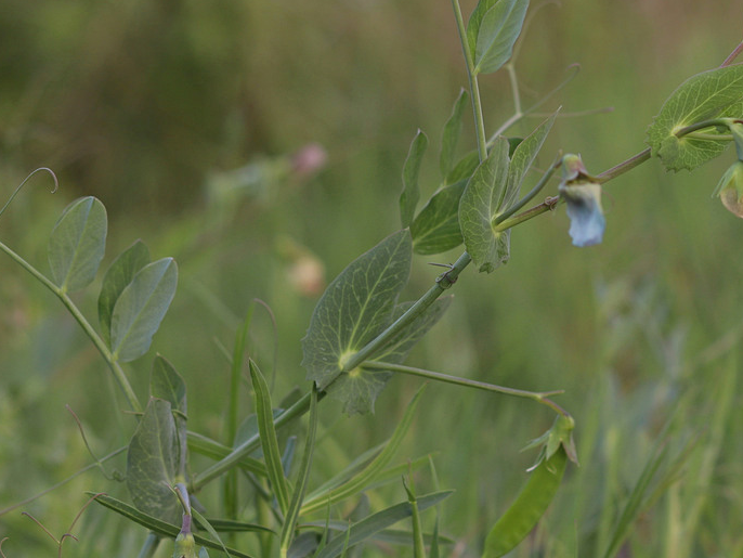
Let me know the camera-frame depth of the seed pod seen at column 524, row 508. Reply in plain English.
Close to 0.296m.
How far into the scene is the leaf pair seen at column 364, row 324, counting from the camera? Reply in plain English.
About 0.289m from the camera.
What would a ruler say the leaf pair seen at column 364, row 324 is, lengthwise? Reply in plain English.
0.039m, roughly.
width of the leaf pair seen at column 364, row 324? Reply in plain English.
Just about 0.023m.
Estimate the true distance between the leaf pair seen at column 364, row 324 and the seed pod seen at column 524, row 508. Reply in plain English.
Around 0.055m, point to point.
